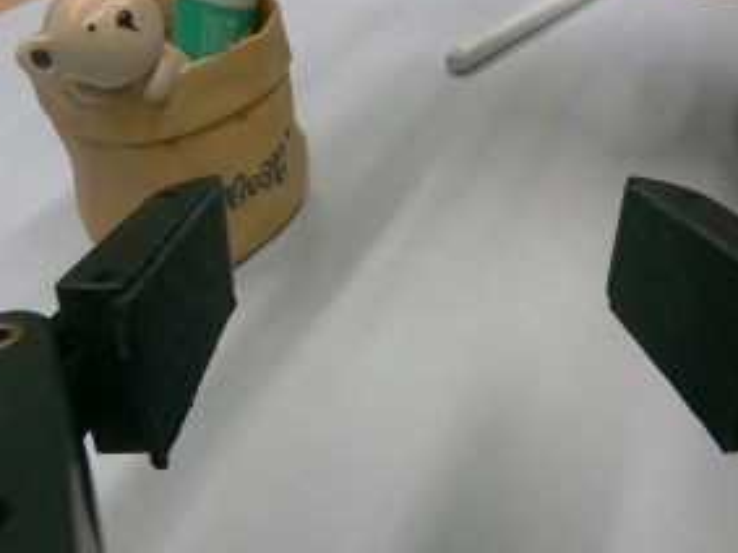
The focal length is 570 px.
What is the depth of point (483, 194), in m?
0.232
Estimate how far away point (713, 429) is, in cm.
8.4
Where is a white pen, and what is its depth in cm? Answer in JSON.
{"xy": [520, 24], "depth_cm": 31.7}
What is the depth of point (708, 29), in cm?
32.4
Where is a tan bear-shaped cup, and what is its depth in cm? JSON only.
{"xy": [165, 118], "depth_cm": 15.9}
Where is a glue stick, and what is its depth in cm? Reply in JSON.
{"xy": [212, 3], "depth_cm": 17.5}
